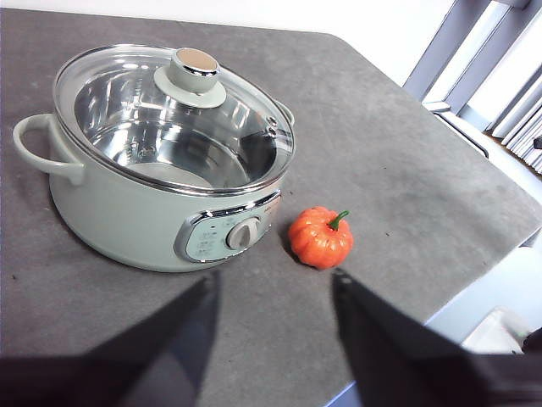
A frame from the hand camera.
Should a claim that the knob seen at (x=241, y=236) takes up less space than the pot seen at (x=172, y=152) be corrected?
A: yes B: no
Answer: B
If one were laid flat on top of the other, which could completely hide the other from above, the lid or the pumpkin?
A: the lid B: the pumpkin
Answer: A
Which half, top or bottom, does the lid occupy after the frame is given a three-quarter turn anticlockwise?
A: top B: bottom
Answer: A
Measured horizontally, which side edge of the photo is a longer distance from the lid: right or left?
A: left B: right
Answer: B
If the knob and the lid were moved into a crowded drawer, which would need the smaller clear patch, the lid or the knob?
A: the knob B: the lid
Answer: A
On a crowded shelf, which would be easier to squeeze into a gap, the pumpkin or the pot seen at (x=172, y=152)?
A: the pot B: the pumpkin
Answer: B
